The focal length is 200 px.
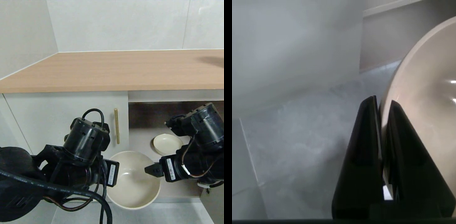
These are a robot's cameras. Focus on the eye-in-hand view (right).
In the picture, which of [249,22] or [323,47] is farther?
[323,47]

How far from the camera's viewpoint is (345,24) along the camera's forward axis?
13.06 inches

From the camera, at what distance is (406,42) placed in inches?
26.12

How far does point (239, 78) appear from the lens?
39.3cm

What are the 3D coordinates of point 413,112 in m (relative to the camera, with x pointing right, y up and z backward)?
(0.056, -0.001, -0.158)

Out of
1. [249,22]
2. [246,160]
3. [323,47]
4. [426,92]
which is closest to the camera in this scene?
[426,92]

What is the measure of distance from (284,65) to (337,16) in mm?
154

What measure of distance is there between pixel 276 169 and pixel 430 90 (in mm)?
676

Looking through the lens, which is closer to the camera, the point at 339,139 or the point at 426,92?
the point at 426,92

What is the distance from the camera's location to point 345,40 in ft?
1.270

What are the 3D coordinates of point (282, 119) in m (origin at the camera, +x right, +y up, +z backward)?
(-0.210, -0.028, -0.732)

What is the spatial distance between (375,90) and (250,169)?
20.21 inches

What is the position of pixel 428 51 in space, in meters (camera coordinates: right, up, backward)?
(0.055, 0.039, -0.128)

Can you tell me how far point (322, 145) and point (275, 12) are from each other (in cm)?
53.6

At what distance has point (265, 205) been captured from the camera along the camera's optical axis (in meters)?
0.721

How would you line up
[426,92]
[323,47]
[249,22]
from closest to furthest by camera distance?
[426,92], [249,22], [323,47]

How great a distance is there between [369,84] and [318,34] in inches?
17.57

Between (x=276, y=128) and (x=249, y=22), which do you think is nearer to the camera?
(x=249, y=22)

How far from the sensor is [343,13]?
300 mm

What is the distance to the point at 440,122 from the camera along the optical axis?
16.3 centimetres

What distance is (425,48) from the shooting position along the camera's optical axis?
0.395 feet

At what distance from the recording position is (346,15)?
30.8cm

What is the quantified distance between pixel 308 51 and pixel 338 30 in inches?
2.82
